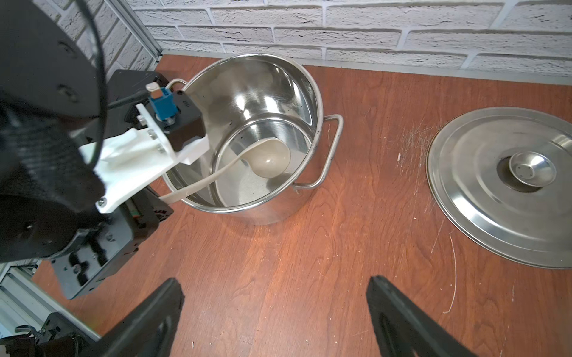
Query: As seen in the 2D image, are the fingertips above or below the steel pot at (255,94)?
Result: below
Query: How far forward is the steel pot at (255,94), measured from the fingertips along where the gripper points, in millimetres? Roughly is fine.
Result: 382mm
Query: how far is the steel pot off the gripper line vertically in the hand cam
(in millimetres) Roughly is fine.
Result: up by 42mm
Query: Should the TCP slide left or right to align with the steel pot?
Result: left
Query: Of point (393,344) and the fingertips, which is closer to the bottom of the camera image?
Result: point (393,344)
